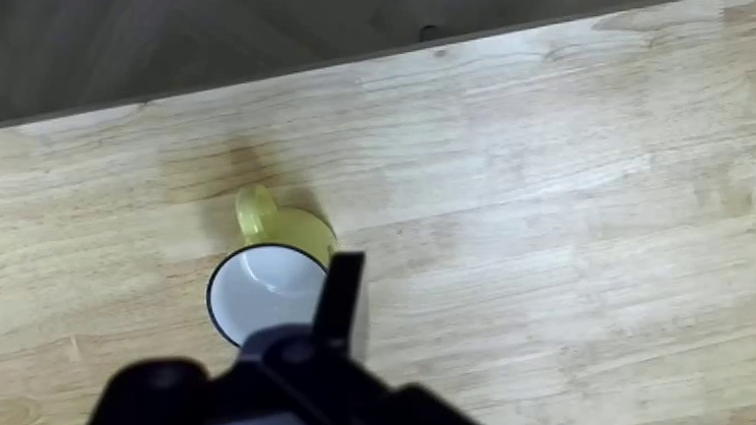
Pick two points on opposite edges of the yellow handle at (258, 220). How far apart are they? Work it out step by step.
True span ≈ 4.1 cm
Edge pixels: (251, 186), (263, 240)
Apparent span = sqrt((263 - 251)^2 + (240 - 186)^2) = 55 px
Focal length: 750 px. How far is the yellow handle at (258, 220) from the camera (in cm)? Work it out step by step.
Depth = focal length * true span / apparent span = 750 * 4.1 / 55 = 55.9 cm
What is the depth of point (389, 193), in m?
0.613
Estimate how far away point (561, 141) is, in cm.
60.3
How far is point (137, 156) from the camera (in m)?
0.591
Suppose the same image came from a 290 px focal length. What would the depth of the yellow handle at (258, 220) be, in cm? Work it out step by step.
Depth = focal length * true span / apparent span = 290 * 4.1 / 55 = 21.6 cm
